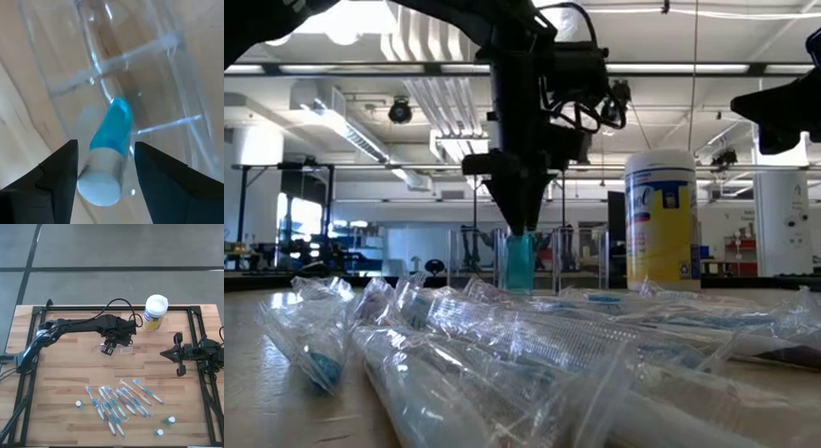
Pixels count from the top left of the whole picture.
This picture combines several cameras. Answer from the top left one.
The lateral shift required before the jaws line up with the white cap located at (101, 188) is 0.2in to the left.
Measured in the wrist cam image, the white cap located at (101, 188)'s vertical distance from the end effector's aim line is 0.1in down.
